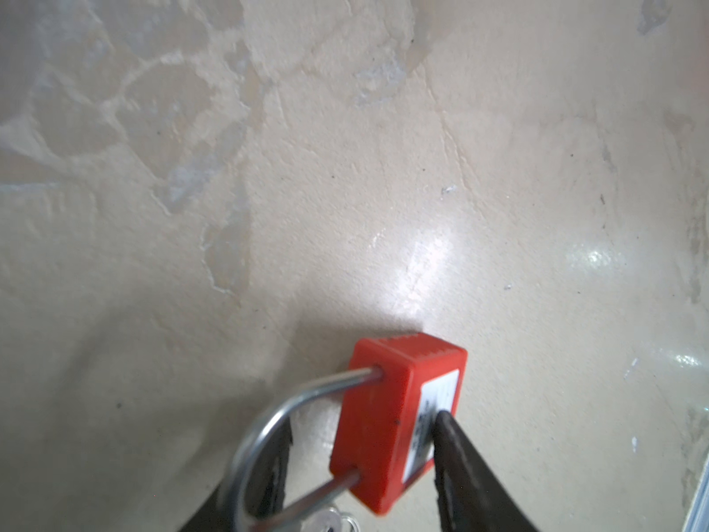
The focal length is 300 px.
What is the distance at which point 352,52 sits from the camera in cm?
10.1

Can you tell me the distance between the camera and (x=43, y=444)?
8.4 cm

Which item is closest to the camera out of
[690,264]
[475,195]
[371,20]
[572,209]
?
[371,20]

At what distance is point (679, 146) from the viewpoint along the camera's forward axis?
17.6 cm

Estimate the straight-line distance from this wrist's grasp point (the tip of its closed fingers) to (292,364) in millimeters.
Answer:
30

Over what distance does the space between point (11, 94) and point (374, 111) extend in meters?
0.098

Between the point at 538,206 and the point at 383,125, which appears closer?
the point at 383,125

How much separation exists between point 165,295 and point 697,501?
15.07 inches

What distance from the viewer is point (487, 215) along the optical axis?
0.422ft

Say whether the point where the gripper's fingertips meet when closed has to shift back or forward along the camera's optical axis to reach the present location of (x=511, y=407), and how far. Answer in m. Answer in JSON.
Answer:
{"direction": "forward", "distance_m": 0.051}

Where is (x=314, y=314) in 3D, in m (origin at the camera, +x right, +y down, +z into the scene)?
(-0.014, 0.016, 0.106)

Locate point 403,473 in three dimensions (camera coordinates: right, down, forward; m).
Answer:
(0.014, 0.055, 0.086)

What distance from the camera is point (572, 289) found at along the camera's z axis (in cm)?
15.3

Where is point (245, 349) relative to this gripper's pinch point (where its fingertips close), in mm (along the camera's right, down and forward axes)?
(-37, -23, 4)

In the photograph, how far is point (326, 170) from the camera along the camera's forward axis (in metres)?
0.102

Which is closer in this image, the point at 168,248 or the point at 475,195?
the point at 168,248

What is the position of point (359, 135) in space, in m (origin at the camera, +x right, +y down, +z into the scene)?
(0.002, -0.044, 0.105)

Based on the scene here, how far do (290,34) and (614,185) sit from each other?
17.6 cm

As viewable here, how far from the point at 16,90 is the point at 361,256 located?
0.329 feet

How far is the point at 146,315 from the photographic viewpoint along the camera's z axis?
3.51 inches

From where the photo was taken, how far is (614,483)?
18.5 centimetres

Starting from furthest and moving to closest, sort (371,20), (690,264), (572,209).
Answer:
(690,264) > (572,209) > (371,20)

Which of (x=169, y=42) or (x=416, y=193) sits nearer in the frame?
(x=169, y=42)

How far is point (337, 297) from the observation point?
0.108m

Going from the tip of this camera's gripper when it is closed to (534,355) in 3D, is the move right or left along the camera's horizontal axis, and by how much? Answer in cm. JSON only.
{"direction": "right", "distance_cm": 8.9}
